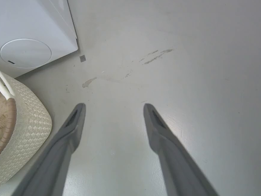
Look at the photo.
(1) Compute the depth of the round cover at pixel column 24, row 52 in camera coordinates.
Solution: 35.8 centimeters
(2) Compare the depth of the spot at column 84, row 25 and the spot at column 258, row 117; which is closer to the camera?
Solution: The spot at column 258, row 117
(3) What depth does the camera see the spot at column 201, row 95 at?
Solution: 39.8 centimeters
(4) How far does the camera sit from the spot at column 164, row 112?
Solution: 39.3 centimeters
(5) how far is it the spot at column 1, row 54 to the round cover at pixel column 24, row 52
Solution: 5.7 centimeters
